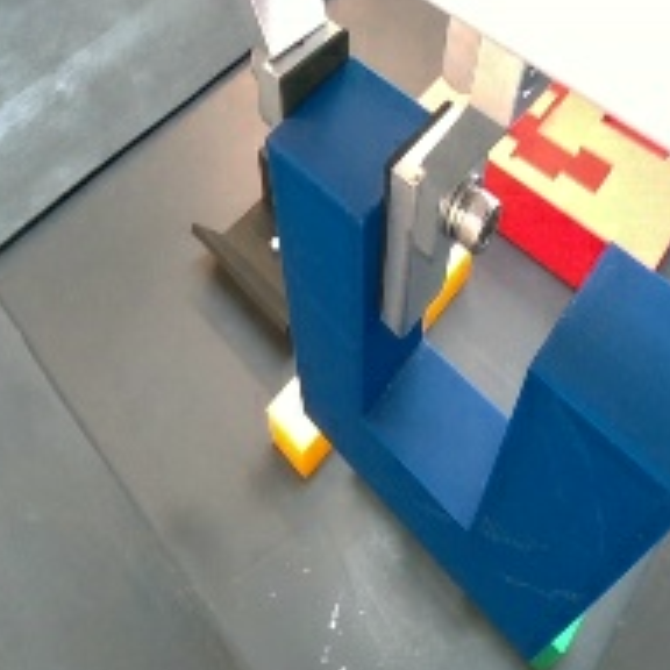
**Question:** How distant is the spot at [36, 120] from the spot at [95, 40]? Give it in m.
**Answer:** 0.087 m.

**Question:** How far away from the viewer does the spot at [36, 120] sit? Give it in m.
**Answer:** 0.526 m.

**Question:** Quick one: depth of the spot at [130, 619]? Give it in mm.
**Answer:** 319 mm.

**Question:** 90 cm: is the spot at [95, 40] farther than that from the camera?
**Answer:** Nope.

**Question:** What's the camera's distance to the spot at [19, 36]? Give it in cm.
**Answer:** 52.1 cm.

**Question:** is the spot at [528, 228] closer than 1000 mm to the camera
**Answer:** Yep.

